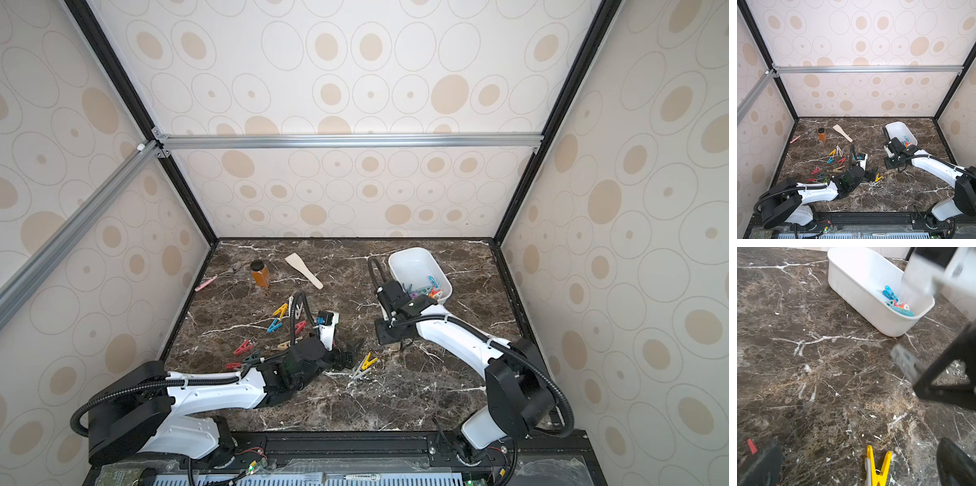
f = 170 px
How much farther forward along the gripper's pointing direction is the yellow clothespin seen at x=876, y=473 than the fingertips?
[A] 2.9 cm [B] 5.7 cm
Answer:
[B] 5.7 cm
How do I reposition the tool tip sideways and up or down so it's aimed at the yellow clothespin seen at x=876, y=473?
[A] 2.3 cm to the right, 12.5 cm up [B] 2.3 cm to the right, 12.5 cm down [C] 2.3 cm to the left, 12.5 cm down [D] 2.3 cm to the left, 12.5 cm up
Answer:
[B] 2.3 cm to the right, 12.5 cm down
